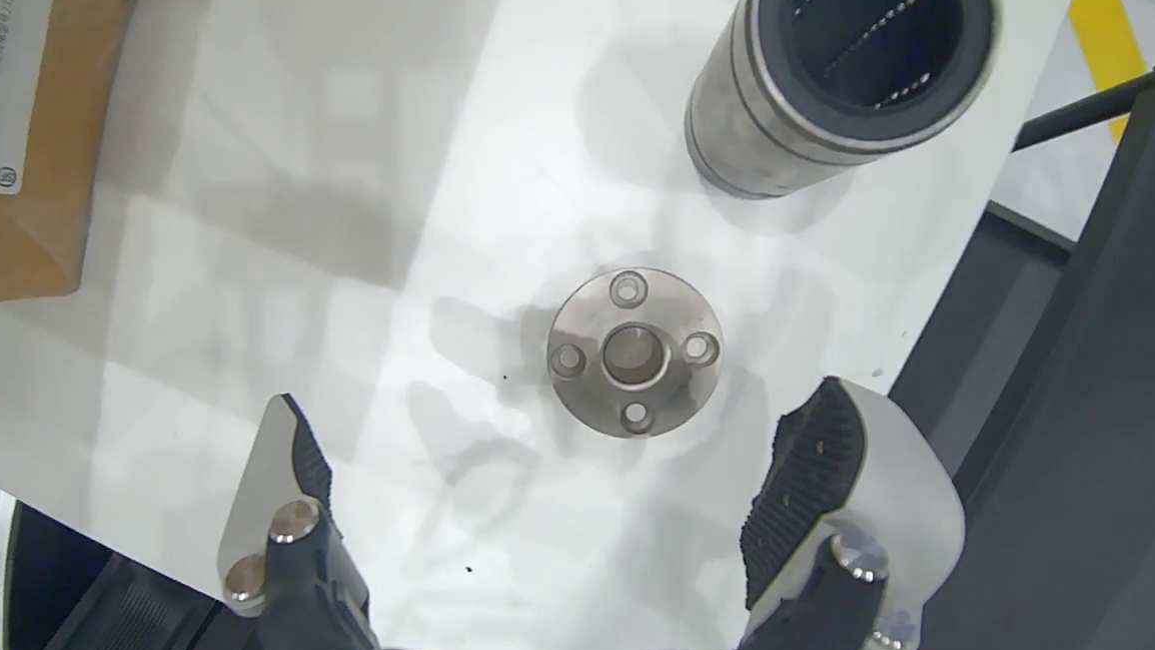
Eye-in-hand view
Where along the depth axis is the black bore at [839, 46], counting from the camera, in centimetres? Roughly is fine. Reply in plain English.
The black bore at [839, 46] sits 12 cm from the camera.

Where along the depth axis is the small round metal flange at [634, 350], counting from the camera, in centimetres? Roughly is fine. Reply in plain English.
The small round metal flange at [634, 350] sits 16 cm from the camera.

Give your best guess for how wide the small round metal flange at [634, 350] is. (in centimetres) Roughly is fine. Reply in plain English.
Side to side, the width of the small round metal flange at [634, 350] is about 6 cm.

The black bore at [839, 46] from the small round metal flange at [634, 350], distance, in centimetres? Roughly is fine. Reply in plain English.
Between the black bore at [839, 46] and the small round metal flange at [634, 350], the distance is 10 cm.

